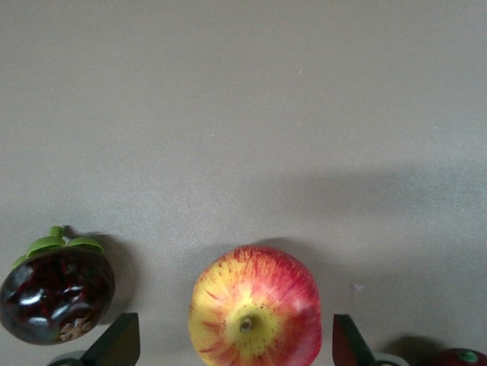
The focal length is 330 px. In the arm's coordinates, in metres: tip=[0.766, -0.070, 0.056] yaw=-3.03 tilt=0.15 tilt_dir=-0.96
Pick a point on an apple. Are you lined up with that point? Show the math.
Apple: pixel (256, 316)
Going straight down, the gripper lands at: (236, 332)
Error right in the image ~ 0.011 m
Error up in the image ~ 0.009 m
Image right, in the arm's axes = (cos(yaw), sin(yaw)) = (cos(-3.03), sin(-3.03)) = (-0.994, -0.111)
Image up, in the arm's axes = (-sin(yaw), cos(yaw)) = (0.111, -0.994)
Move = error right * image right + error up * image up = 0.011 * (-0.994, -0.111) + 0.009 * (0.111, -0.994) = (-0.010, -0.010) m
New position = tip + move = (0.766, -0.070) + (-0.010, -0.010) = (0.756, -0.080) m
Length of the move = sqrt((-0.010)**2 + (-0.010)**2) = 0.014 m
Lined up (within 0.02 m)? 0.014 < 0.02, so yes
